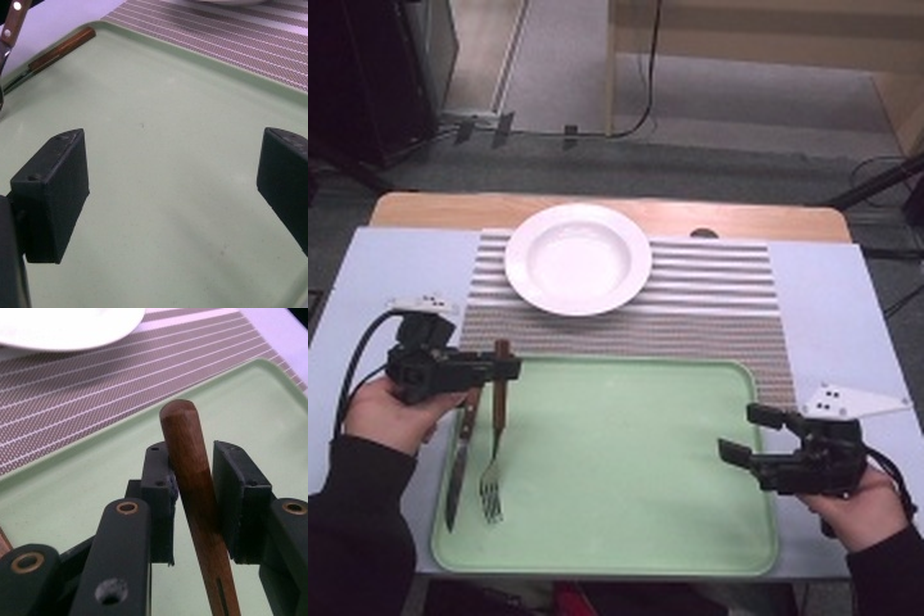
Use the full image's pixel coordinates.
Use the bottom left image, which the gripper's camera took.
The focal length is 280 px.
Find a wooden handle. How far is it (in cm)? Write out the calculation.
Position in the image: (189, 462)
Opposite edges: (185, 512), (216, 505)
Apparent size = sqrt((216 - 185)^2 + (512 - 505)^2) = 32 px
Actual size ≈ 1.0 cm
Depth = focal length * actual size / apparent size = 280 * 1.0 / 32 = 8.8 cm
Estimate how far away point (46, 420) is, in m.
0.20
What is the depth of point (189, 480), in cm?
8.7
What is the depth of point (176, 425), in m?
0.08
